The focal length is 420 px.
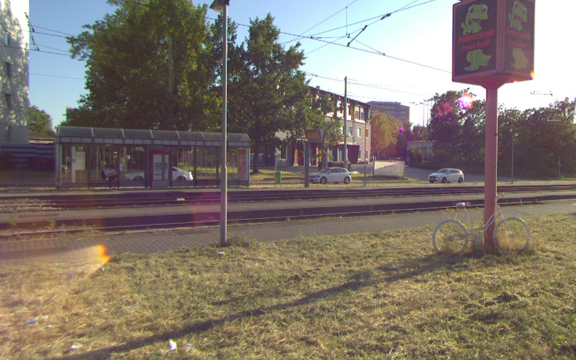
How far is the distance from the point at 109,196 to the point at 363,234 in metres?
13.3

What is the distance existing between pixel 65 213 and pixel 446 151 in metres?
68.1

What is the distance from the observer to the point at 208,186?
22.3 metres

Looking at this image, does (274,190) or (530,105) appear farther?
(530,105)

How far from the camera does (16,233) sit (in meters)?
9.82

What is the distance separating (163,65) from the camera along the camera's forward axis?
37.7 m

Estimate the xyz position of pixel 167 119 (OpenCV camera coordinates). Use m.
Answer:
(-9.24, -4.49, 33.25)

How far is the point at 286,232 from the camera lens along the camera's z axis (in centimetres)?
917

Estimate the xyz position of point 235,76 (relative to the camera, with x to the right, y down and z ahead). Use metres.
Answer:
(-5.50, -10.61, 45.07)

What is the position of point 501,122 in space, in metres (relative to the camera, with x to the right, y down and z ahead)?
(39.17, -10.12, 74.84)

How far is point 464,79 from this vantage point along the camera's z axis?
7.38 meters

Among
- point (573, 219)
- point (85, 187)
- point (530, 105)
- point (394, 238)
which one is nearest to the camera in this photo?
point (394, 238)

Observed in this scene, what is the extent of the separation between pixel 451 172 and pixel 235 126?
24.0 m

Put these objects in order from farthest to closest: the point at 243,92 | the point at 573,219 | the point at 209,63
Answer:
the point at 243,92, the point at 209,63, the point at 573,219

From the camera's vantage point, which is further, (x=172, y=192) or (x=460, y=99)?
(x=460, y=99)

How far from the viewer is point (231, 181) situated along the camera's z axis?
2660cm

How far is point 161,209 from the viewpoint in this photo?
12.7m

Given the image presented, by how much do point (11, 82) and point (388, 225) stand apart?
46.7m

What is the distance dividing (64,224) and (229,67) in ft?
94.0

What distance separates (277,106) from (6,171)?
22080 mm

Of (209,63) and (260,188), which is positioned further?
(209,63)

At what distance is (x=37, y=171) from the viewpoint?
31.9 m

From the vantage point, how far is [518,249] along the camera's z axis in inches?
275
